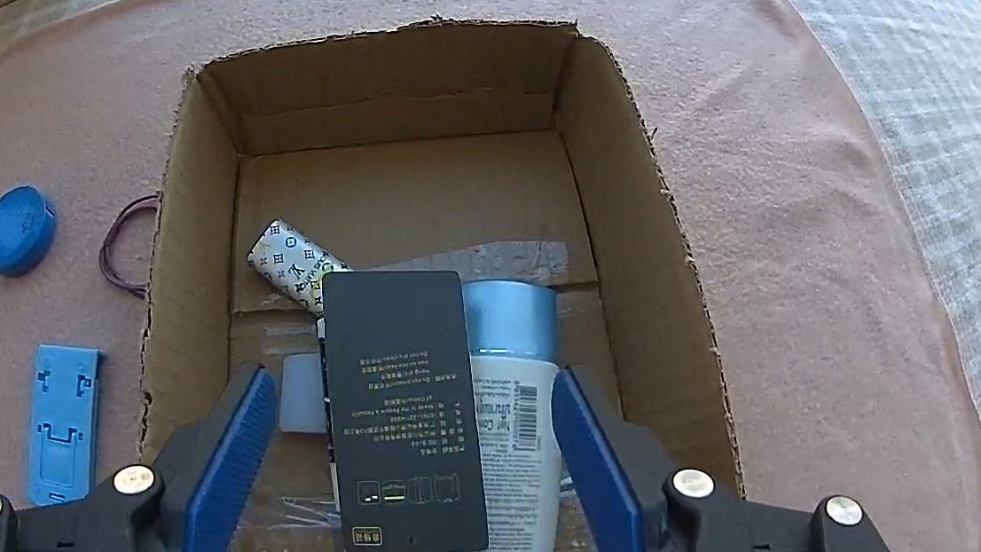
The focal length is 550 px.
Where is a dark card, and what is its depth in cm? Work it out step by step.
Pixel: (396, 330)
Edge pixels: (330, 419), (474, 405)
Apparent size = sqrt((474 - 330)^2 + (419 - 405)^2) = 145 px
True size: about 4.6 cm
Depth = focal length * true size / apparent size = 550 * 4.6 / 145 = 17.4 cm
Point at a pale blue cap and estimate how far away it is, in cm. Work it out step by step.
Pixel: (509, 314)
Edge pixels: (466, 322), (555, 322)
Apparent size = 555 - 466 = 89 px
True size: about 3.2 cm
Depth = focal length * true size / apparent size = 550 * 3.2 / 89 = 19.8 cm
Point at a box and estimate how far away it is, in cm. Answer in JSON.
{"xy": [480, 150], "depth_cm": 24.7}
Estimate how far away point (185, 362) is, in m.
0.173
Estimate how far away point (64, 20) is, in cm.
31.9
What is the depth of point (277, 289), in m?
0.220
